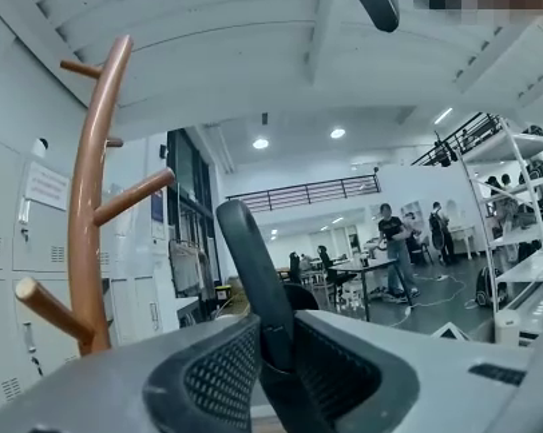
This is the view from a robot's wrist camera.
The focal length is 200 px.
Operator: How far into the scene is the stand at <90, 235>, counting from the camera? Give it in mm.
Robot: Along the camera's viewing axis, the stand at <90, 235> is 152 millimetres out.
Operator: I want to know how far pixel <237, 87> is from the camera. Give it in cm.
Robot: Pixel <237, 87> appears at a camera distance of 160.1 centimetres.
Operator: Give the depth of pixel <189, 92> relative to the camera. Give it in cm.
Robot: Pixel <189, 92> appears at a camera distance of 158.2 centimetres.
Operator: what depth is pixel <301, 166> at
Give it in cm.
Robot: The range from the camera to pixel <301, 166> is 598.0 centimetres.
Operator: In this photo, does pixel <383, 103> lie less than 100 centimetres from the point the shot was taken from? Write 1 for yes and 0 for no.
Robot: 0
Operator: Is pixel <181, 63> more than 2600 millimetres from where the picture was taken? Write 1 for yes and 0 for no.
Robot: 0
